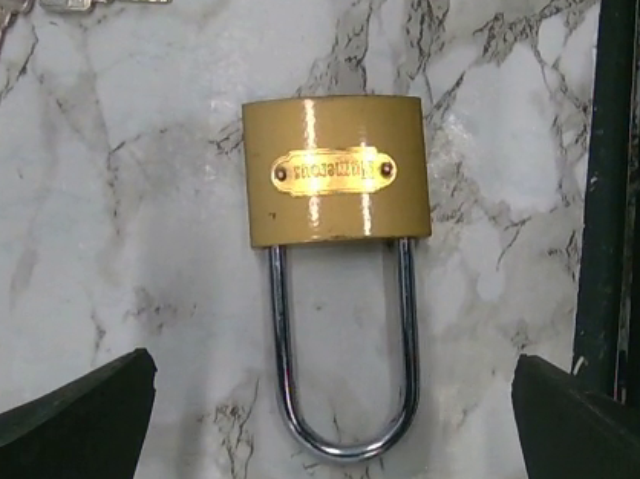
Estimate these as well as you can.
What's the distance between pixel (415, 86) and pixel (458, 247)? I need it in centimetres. around 5.7 cm
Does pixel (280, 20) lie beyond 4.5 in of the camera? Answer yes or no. yes
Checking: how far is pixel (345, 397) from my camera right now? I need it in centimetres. around 19.3 cm
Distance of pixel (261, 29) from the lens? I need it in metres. around 0.207 m
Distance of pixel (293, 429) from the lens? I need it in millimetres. around 189 mm
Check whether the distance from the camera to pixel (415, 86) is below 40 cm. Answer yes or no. yes
